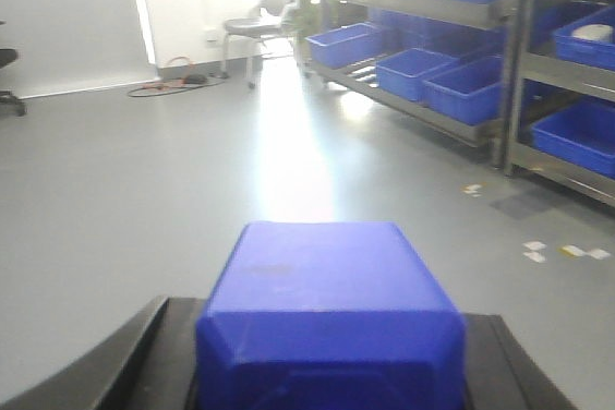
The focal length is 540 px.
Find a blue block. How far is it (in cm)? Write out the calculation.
Position in the image: (330, 336)
Opposite edges: (199, 368), (462, 368)
Size in pixels = 462 - 199 = 263 px
Actual size ≈ 4.0 cm
Distance = focal length * actual size / size in pixels = 540 * 4.0 / 263 = 8.2 cm
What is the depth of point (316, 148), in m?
2.890
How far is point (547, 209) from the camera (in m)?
2.190
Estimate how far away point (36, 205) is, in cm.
243.8
